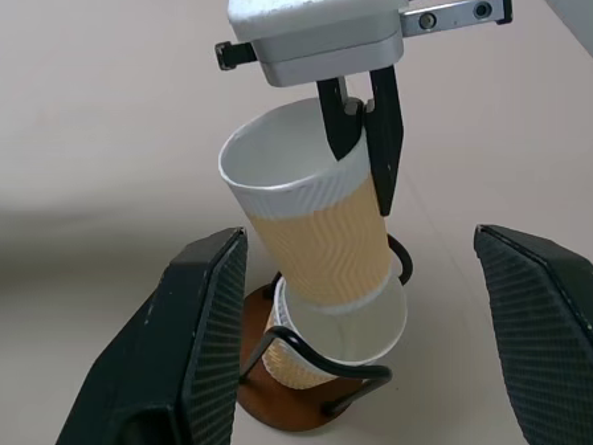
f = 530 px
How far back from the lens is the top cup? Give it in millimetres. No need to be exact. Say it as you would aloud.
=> Two hundred twelve millimetres.
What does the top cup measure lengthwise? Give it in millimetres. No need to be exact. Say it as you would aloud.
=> One hundred seven millimetres.
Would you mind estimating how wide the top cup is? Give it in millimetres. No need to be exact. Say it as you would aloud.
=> Fifty-five millimetres.
